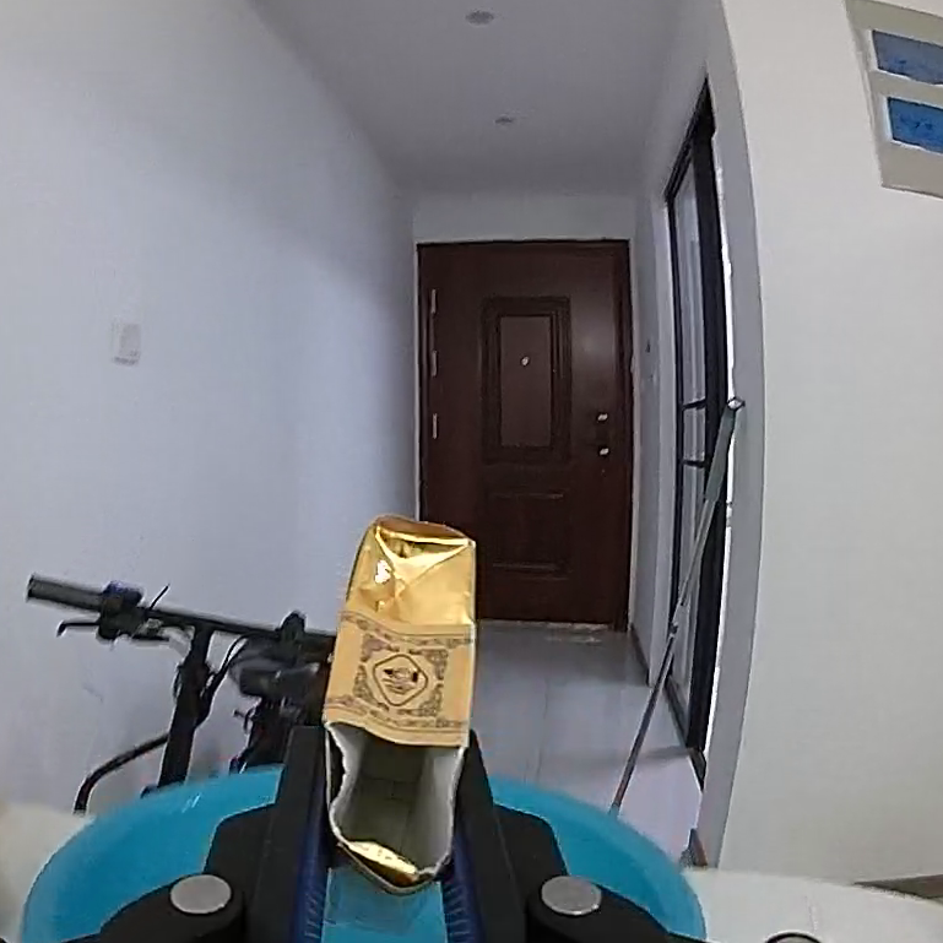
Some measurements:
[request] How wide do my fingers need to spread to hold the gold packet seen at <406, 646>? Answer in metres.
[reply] Roughly 0.020 metres
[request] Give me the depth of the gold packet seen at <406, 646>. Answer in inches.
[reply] Roughly 4.3 inches
